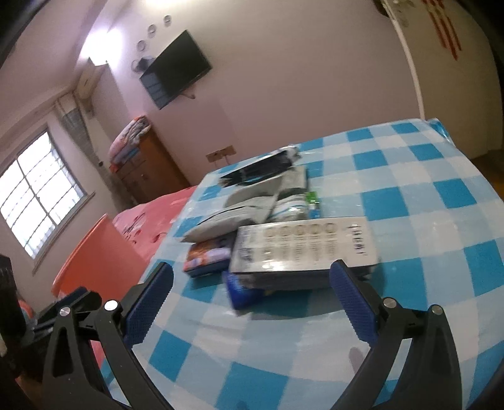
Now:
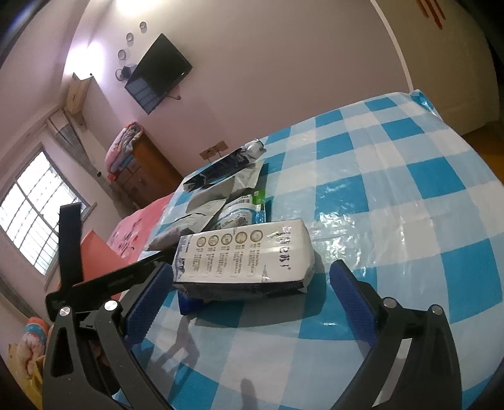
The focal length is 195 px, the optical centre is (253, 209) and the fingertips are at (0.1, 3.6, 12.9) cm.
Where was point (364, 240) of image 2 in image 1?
[408, 237]
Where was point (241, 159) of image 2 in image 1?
[285, 161]
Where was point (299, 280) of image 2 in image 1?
[374, 264]
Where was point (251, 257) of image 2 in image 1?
[329, 246]
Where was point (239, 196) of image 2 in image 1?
[291, 194]
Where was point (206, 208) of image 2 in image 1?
[255, 203]
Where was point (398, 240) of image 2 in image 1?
[433, 238]
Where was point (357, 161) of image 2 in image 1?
[393, 176]
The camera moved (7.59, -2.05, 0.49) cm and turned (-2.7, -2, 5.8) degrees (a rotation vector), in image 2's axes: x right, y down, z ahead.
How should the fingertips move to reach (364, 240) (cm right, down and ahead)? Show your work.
Same point in image 1: (408, 237)
Lens distortion: too large to triangulate
Depth by eye ~ 14.3 cm
Right of the camera ~ 9.3 cm
Down from the camera ~ 2.7 cm
From the fingertips = (right, down, depth) - fingertips = (9.3, 2.7, 14.3) - (0.1, 3.6, 12.9) = (9.2, -0.9, 1.4) cm
Between the fingers? no
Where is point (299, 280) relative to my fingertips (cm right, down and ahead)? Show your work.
Same point in image 1: (374, 264)
Lens distortion: too large to triangulate
Depth by eye ~ 12.6 cm
Right of the camera ~ 3.2 cm
Down from the camera ~ 4.9 cm
From the fingertips = (right, down, depth) - fingertips = (3.2, 4.9, 12.6) - (0.1, 3.6, 12.9) = (3.1, 1.3, -0.3) cm
Between the fingers? maybe
